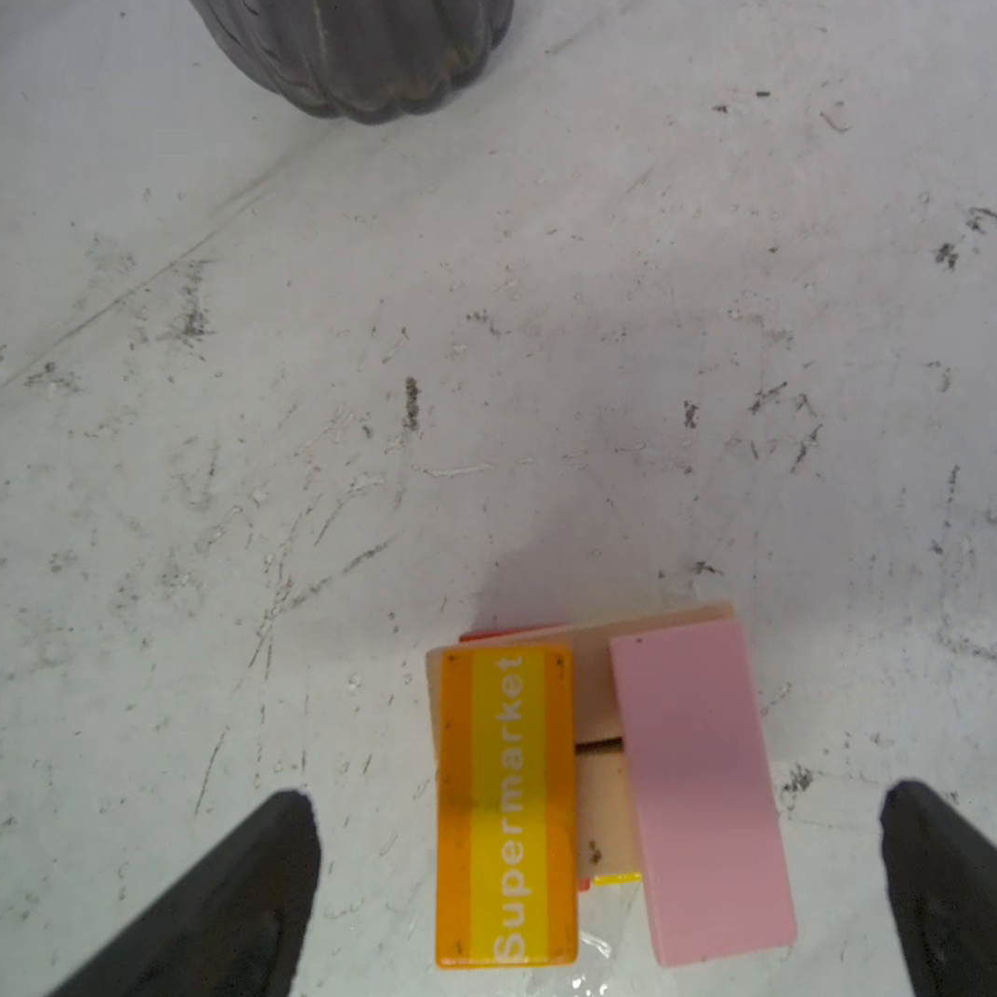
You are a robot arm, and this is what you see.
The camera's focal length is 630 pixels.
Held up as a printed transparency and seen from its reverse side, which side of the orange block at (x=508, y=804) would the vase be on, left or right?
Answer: Right.
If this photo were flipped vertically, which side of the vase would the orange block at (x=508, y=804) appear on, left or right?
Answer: Right.
